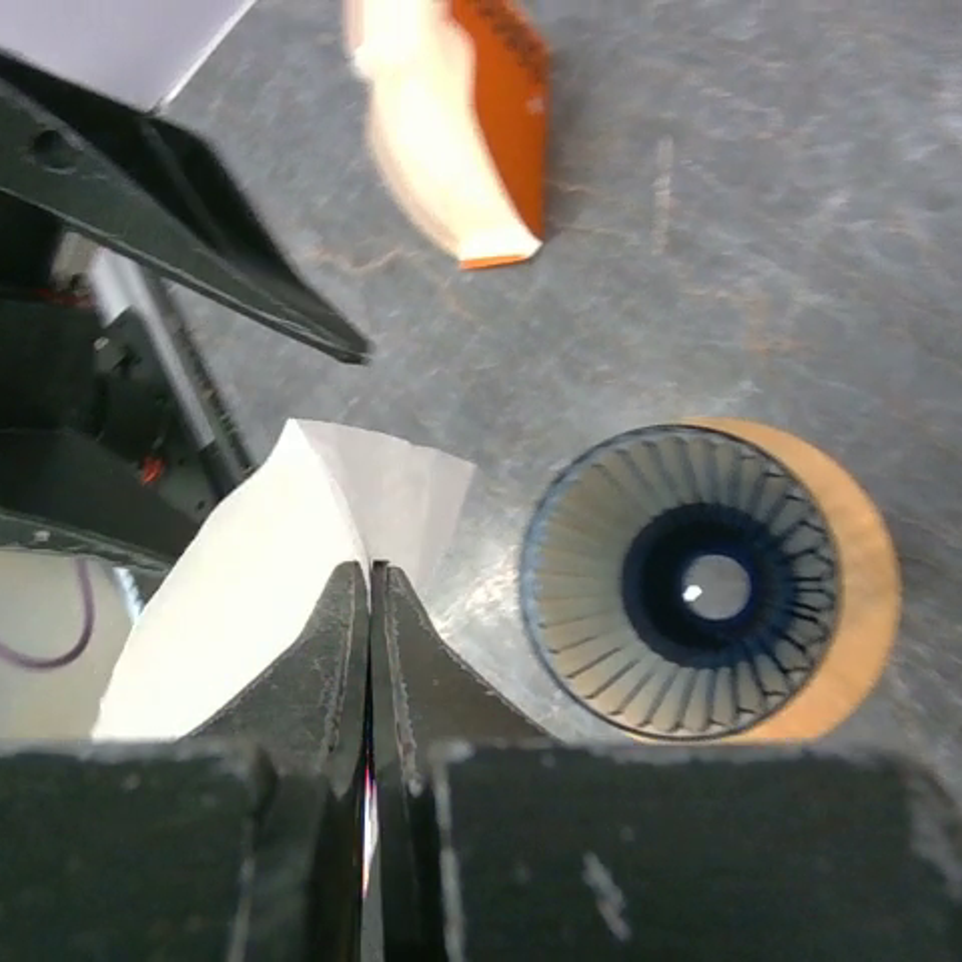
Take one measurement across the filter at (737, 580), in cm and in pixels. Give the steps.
True size ~ 12.6 cm
Edges: (522, 580), (898, 580)
Size in pixels = 898 - 522 = 376 px
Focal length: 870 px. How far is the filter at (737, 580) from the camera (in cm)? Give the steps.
Distance from the camera = focal length * true size / size in pixels = 870 * 12.6 / 376 = 29.2 cm
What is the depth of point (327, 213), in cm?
60.8
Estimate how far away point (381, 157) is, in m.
0.49
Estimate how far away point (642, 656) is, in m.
0.31
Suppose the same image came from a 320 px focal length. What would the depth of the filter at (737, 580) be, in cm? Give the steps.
Distance from the camera = focal length * true size / size in pixels = 320 * 12.6 / 376 = 10.7 cm
